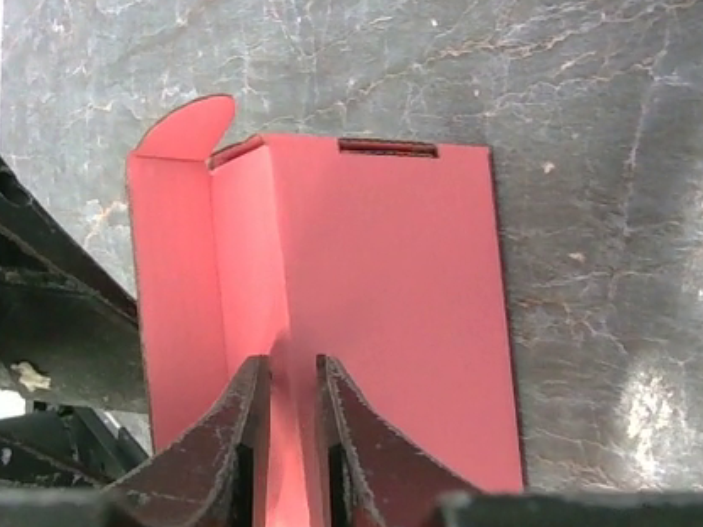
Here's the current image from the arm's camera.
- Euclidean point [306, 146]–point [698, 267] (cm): 10
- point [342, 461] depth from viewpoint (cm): 9
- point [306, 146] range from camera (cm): 16
